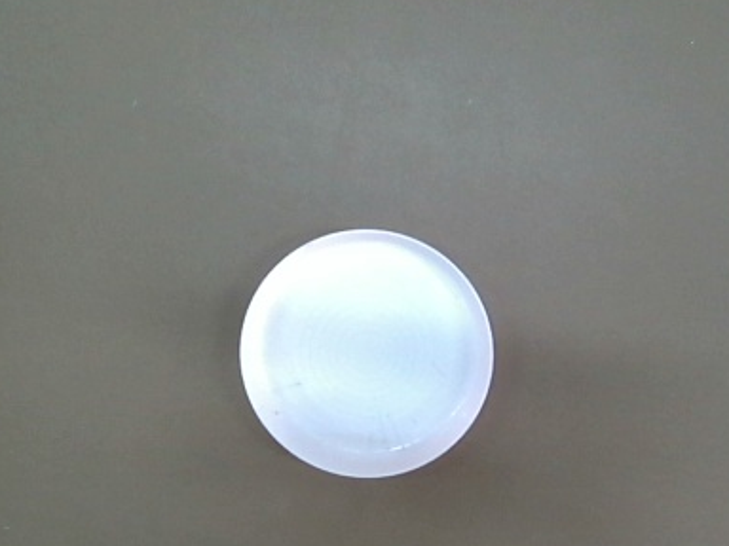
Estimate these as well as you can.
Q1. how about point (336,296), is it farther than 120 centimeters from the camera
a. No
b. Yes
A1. a

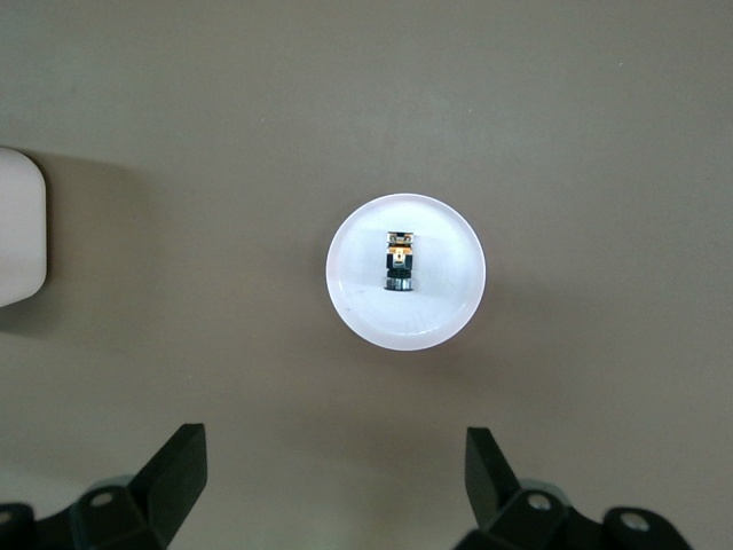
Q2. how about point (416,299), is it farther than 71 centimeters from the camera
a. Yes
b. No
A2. b

